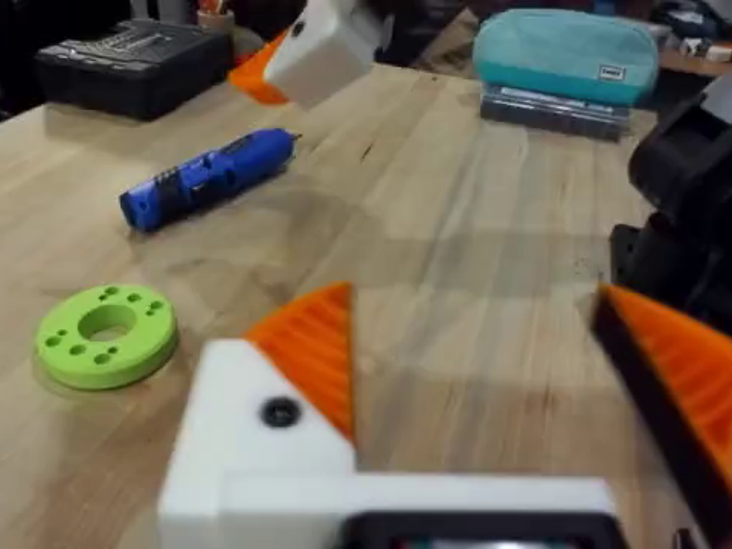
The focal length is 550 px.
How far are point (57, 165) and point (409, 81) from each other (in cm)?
52.8

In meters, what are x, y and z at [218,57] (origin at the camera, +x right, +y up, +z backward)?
(-0.211, 0.311, -0.790)

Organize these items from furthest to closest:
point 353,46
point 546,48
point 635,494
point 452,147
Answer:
1. point 546,48
2. point 452,147
3. point 635,494
4. point 353,46

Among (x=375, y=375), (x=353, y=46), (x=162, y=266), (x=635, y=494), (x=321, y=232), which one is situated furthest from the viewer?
(x=321, y=232)

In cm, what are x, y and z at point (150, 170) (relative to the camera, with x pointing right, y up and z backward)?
(-23.1, 11.2, -58.5)

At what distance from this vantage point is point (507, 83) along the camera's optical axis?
0.77 m

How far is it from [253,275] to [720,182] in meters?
0.33

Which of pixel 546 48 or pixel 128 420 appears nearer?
pixel 128 420

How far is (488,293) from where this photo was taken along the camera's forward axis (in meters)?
0.47

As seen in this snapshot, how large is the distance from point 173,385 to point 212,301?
86 mm

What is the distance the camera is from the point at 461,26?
1.39 m

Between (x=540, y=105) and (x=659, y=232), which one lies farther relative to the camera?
(x=540, y=105)

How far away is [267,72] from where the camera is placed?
30.4 centimetres

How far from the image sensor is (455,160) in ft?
2.18

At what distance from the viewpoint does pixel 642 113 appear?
33.55 inches

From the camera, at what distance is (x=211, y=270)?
458 mm

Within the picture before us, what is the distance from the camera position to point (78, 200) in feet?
1.73

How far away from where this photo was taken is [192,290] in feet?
1.43

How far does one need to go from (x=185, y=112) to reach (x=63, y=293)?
371 millimetres

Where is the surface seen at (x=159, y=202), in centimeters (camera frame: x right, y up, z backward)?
(-18.3, 6.4, -48.5)

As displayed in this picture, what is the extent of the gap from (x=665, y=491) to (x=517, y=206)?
325mm

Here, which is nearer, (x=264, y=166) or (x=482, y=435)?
(x=482, y=435)

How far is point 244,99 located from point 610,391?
1.952 ft
